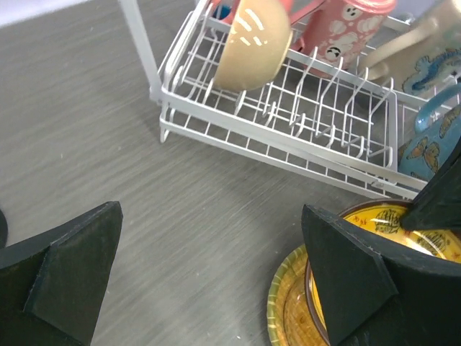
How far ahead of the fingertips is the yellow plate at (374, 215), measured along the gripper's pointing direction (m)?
Around 0.069 meters forward.

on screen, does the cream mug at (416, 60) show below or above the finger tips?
In the photo, the cream mug at (416, 60) is above the finger tips.

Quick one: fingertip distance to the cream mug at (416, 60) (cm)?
The cream mug at (416, 60) is 39.2 centimeters away.

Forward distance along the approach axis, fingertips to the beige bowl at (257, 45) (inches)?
Around 8.2 inches to go.

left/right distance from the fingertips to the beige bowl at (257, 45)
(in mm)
Roughly 44 millimeters to the right for the beige bowl at (257, 45).

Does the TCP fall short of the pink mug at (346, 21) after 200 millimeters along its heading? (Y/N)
Y

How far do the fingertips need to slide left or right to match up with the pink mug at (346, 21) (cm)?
16.2 centimeters to the right.

